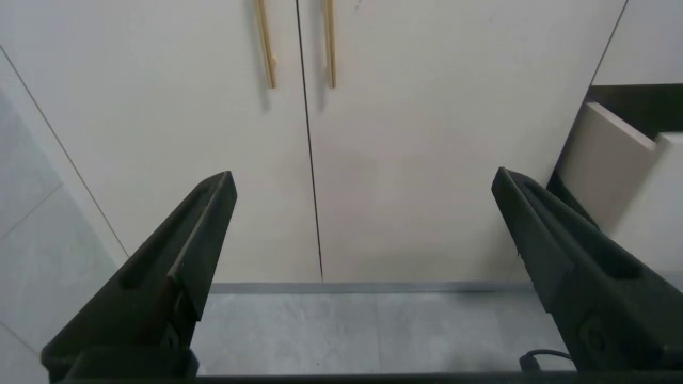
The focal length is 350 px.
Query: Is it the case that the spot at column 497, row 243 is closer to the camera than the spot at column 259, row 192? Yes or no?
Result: no
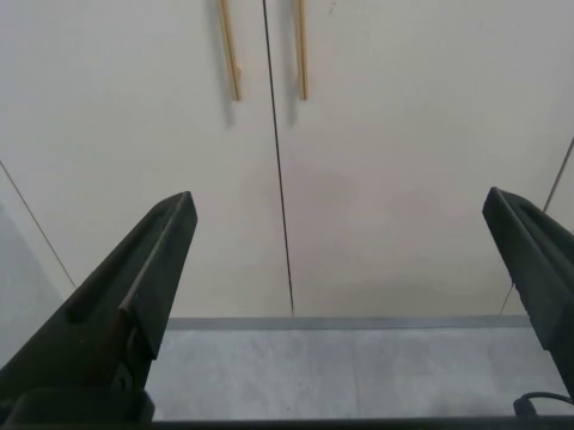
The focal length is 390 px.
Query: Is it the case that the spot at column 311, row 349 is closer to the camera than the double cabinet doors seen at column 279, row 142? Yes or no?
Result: no
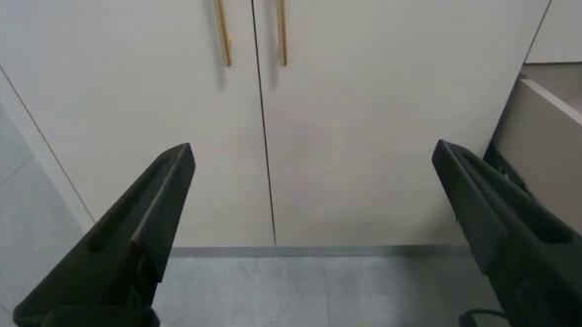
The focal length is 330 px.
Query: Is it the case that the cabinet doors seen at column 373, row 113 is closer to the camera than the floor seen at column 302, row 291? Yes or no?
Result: yes
